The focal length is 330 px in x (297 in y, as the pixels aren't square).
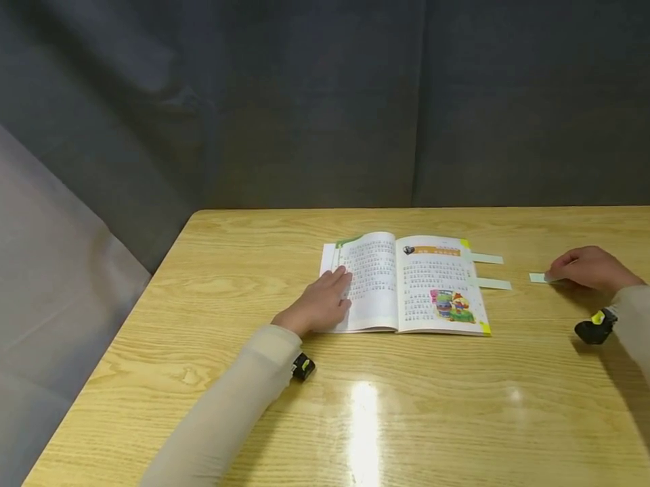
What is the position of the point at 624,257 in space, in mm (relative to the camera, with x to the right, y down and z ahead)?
(504, 27, 527)

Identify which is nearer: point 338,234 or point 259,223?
point 338,234

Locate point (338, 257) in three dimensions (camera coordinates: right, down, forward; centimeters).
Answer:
(2.7, 3.1, 63.1)

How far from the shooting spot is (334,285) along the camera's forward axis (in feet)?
1.764

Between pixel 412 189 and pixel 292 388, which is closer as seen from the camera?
pixel 292 388

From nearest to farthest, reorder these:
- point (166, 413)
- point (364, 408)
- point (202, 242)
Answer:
1. point (364, 408)
2. point (166, 413)
3. point (202, 242)

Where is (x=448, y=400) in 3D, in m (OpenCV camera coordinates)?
(0.162, 0.229, 0.428)

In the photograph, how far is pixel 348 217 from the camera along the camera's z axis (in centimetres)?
71.1

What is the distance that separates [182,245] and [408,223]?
48.6 centimetres

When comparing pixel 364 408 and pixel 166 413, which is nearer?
pixel 364 408

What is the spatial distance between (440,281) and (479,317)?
3.29 inches

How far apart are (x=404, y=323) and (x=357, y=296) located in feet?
0.297

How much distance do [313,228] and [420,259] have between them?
9.59 inches

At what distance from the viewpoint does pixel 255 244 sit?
0.711 meters

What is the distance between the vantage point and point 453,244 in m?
0.595

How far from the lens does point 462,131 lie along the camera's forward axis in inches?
23.16

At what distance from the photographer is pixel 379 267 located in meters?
0.563

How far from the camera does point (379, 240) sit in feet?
1.982

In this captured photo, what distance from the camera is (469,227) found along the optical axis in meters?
0.628

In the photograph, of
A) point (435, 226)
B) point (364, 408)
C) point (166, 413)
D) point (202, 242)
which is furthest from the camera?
point (202, 242)

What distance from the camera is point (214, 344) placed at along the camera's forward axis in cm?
54.9

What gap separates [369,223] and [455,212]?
0.177 meters

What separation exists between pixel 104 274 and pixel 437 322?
548 mm
